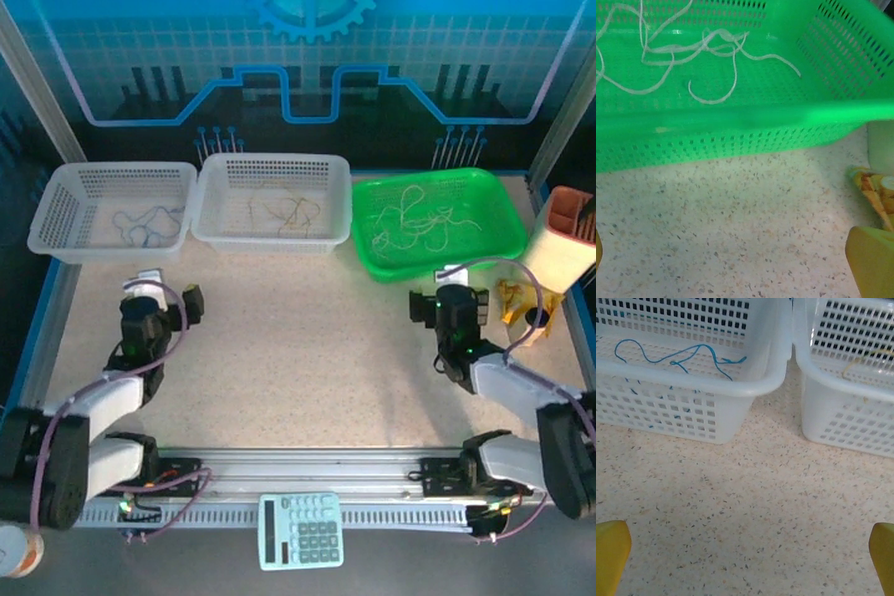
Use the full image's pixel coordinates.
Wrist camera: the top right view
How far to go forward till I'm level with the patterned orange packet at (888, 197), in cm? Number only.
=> 9.5
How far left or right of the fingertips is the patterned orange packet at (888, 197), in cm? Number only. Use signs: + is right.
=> 13.7
